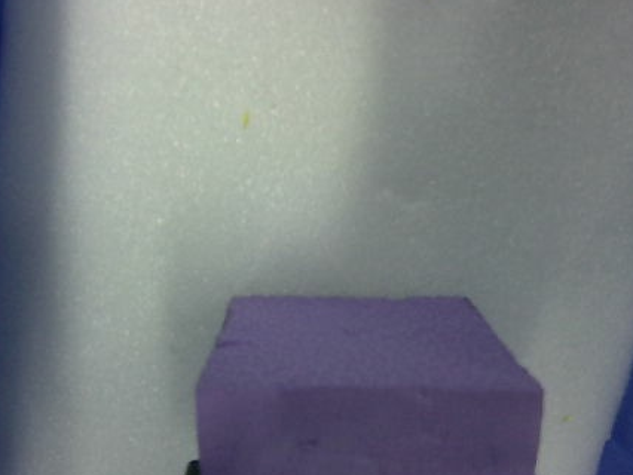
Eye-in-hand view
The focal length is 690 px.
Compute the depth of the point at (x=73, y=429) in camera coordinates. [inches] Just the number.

7.1

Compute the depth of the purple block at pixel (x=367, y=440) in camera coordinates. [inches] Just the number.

4.7

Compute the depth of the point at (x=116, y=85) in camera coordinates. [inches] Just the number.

6.5

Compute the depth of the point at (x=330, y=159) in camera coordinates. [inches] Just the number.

6.8

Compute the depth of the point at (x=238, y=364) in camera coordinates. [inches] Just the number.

5.0

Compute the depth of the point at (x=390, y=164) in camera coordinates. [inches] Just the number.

6.8

